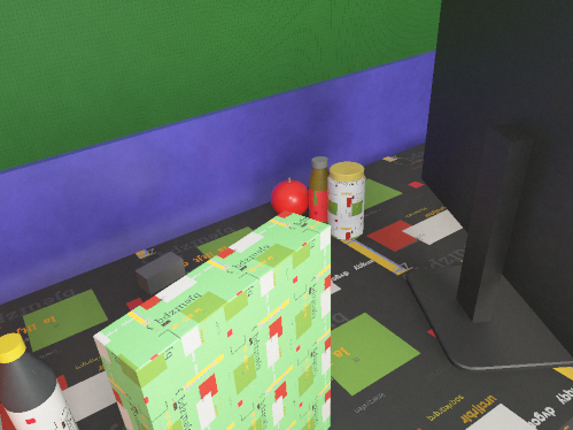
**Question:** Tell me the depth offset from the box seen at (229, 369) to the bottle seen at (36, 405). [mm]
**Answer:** 98 mm

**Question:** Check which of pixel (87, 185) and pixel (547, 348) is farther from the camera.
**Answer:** pixel (87, 185)

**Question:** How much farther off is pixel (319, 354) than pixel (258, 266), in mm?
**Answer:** 108 mm

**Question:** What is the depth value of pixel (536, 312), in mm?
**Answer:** 581 mm

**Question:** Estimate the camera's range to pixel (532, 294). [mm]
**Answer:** 587 mm

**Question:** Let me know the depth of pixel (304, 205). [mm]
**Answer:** 967 mm

